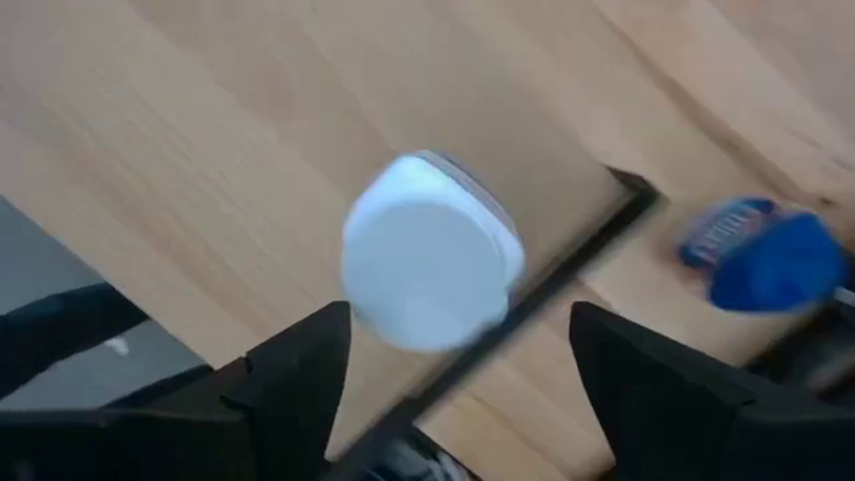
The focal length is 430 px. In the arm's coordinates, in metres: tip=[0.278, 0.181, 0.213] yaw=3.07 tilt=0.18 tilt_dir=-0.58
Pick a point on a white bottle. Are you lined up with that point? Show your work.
White bottle: pixel (432, 255)
Spot straight below the gripper: (467, 317)
Gap right in the image ≈ -0.006 m
Gap up in the image ≈ 0.020 m
Image right, in the arm's axes = (cos(yaw), sin(yaw)) = (cos(3.07), sin(3.07)) = (-0.997, 0.072)
Image up, in the arm's axes = (-sin(yaw), cos(yaw)) = (-0.072, -0.997)
Move = gap right · image right + gap up · image up = -0.006 · (-0.997, 0.072) + 0.020 · (-0.072, -0.997) = (0.005, -0.020) m
New position = tip + move = (0.278, 0.181) + (0.005, -0.020) = (0.283, 0.161) m
Length of the move = √(0.005² + (-0.020)²) = 0.021 m
Lined up (within 0.02 m)? 0.021 ≥ 0.02, so no
